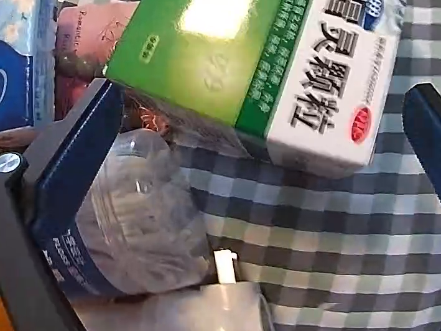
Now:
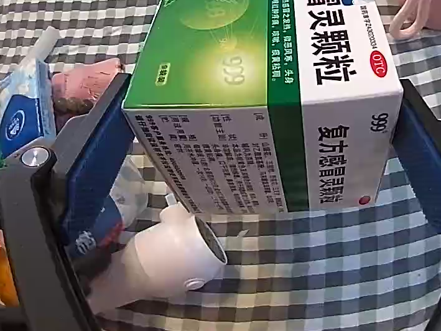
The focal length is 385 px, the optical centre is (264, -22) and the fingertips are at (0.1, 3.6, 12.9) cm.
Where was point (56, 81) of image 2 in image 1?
[66, 20]
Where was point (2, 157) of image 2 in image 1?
out of view
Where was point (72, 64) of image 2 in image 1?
out of view
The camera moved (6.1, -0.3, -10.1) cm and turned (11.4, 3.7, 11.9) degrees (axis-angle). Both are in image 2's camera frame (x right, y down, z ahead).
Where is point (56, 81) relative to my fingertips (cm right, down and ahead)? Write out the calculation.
Same point in image 1: (66, 20)
Lens distortion: too large to triangulate
Estimated depth ~ 26.7 cm
Right of the camera ~ -16.6 cm
Down from the camera ~ 8.2 cm
Offset = (right, down, depth) - fingertips = (-16.6, 8.2, 26.7) - (0.1, 3.6, 12.9) = (-16.7, 4.6, 13.8) cm
Between the fingers? no
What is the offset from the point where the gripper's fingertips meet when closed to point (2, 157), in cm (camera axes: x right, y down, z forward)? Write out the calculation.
Same point in image 1: out of view, so can't triangulate
Estimated depth ~ 20.2 cm
Right of the camera ~ -18.4 cm
Down from the camera ~ 12.5 cm
Offset = (right, down, depth) - fingertips = (-18.4, 12.5, 20.2) - (0.1, 3.6, 12.9) = (-18.5, 8.9, 7.3) cm
Between the fingers? no
